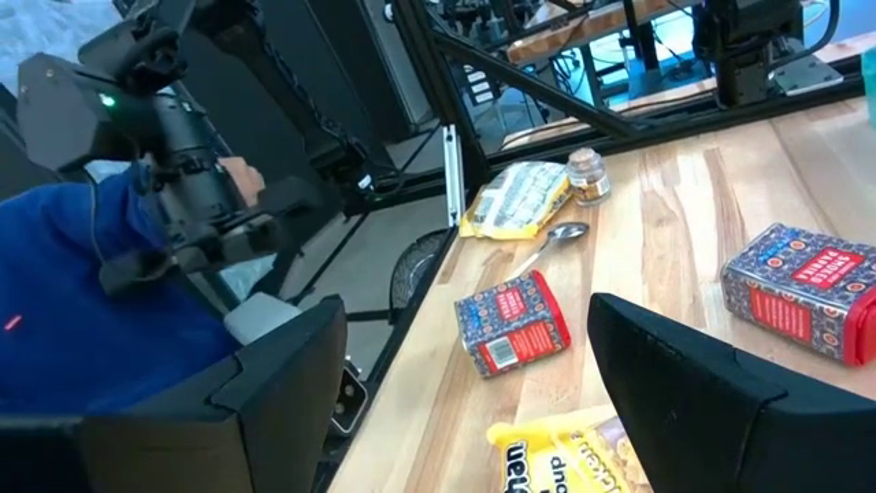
teleop here, will the small jar at (585, 169) fit between the pads at 3 centimeters open? Answer: No
Compute the real length of the small jar at (585, 169). Use cm. No need to be exact. Digits only. Answer: 7
Range to the spoon at (567, 232) in cm? No need to be exact. Digits only. Answer: 49
Roughly how far is the small jar at (585, 169) from the box at (798, 281) in the actual scene in cm? No need to be exact. Digits only. Answer: 27
